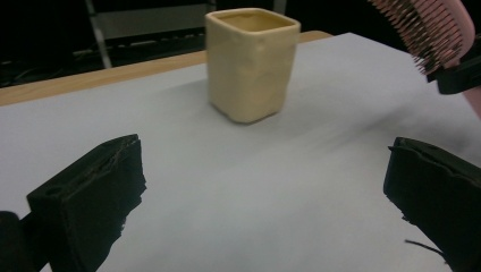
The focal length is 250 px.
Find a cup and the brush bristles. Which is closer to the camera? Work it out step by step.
Cup: at (252, 62), depth ≈ 24.4 cm
Brush bristles: at (432, 31), depth ≈ 18.9 cm
Compare the depths: 18.9 < 24.4
Closer: brush bristles
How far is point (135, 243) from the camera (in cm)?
18.3
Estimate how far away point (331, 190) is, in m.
0.233
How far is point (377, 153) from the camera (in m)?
0.278
